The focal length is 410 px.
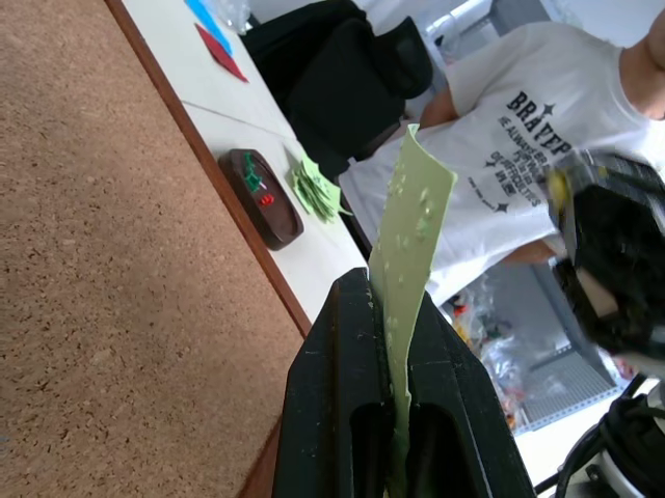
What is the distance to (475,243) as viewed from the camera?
2.759ft

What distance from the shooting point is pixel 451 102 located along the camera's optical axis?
35.09 inches

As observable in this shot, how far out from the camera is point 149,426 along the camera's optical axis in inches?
5.28

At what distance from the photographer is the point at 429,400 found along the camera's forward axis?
0.189ft

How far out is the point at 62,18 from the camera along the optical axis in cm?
21.0

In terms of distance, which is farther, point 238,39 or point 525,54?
point 525,54

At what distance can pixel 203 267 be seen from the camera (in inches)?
8.17

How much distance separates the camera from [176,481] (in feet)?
0.435

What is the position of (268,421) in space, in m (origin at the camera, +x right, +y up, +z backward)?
(-0.029, -0.083, -0.191)

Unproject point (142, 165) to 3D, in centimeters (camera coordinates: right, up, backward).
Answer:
(-9.5, 4.1, -20.5)

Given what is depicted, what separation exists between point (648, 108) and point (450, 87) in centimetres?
36.5

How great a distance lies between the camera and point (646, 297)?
0.414 feet

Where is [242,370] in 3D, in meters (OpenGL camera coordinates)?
(-0.042, -0.059, -0.193)

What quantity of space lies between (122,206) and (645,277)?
196 millimetres

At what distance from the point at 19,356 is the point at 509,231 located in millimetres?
858

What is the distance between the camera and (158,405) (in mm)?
141

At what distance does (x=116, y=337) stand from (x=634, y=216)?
0.170m

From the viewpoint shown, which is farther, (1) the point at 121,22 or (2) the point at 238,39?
(2) the point at 238,39

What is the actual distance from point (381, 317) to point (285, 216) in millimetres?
294

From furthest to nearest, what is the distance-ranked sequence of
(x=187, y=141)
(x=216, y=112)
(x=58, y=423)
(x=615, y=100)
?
(x=615, y=100) → (x=216, y=112) → (x=187, y=141) → (x=58, y=423)

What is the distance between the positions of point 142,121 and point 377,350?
0.704 feet

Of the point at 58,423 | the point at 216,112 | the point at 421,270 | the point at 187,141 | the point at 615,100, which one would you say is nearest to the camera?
the point at 421,270

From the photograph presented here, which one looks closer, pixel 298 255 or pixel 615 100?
pixel 298 255
